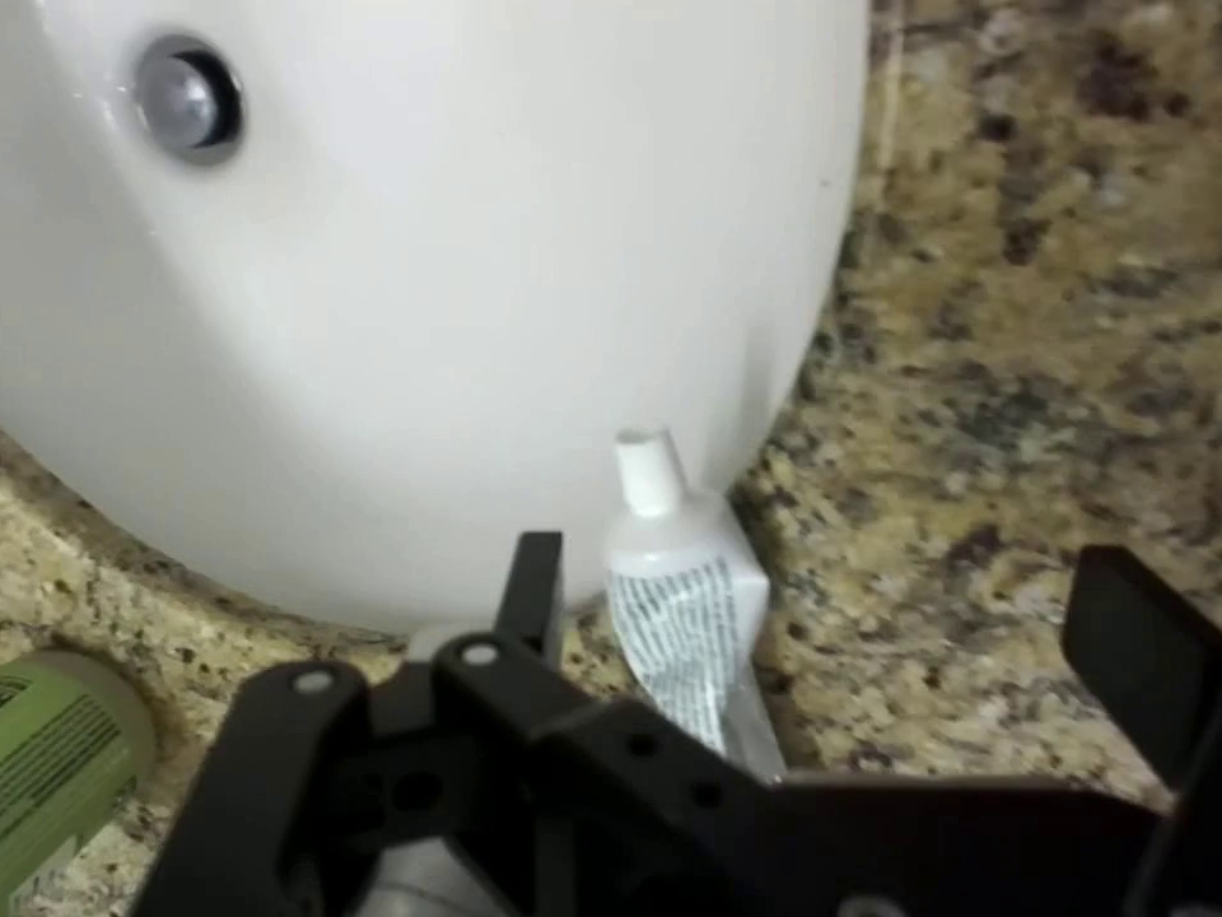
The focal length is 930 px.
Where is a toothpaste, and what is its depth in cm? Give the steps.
Position in the image: (689, 587)
Endpoints: (610, 612), (766, 598)
Span in the image = √((766 − 610)² + (612 − 598)²) = 157 px
True span ≈ 4.1 cm
Depth = focal length × true span ÷ span in the image = 930 × 4.1 ÷ 157 = 24.3 cm
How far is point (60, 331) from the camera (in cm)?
31.6
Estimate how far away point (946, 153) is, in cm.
21.4
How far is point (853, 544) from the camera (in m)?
0.257
